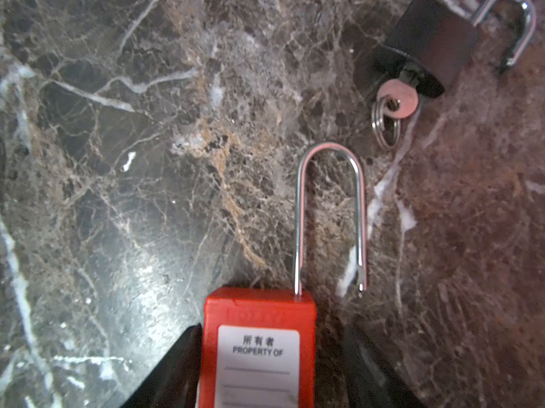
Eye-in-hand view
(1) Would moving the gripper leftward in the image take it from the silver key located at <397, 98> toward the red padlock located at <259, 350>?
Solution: yes
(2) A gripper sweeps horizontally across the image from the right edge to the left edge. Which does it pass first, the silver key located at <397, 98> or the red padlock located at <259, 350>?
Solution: the silver key
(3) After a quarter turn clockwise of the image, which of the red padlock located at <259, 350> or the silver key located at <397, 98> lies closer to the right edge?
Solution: the silver key
